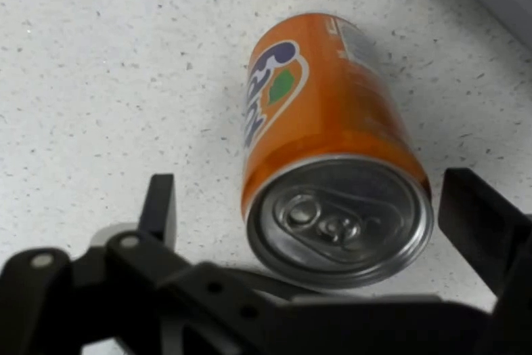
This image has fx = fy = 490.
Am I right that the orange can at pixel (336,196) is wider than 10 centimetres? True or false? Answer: false
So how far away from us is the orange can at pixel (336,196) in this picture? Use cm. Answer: The orange can at pixel (336,196) sits about 13.9 centimetres away.
